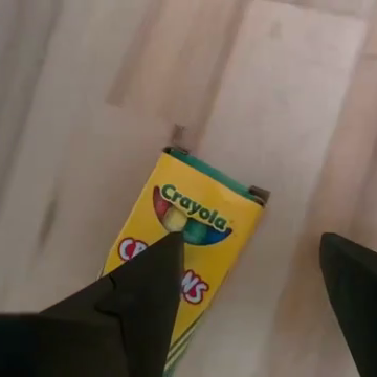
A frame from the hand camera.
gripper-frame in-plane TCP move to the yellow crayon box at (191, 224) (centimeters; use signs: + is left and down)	[+2.0, -1.0]
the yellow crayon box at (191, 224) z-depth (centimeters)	10.6
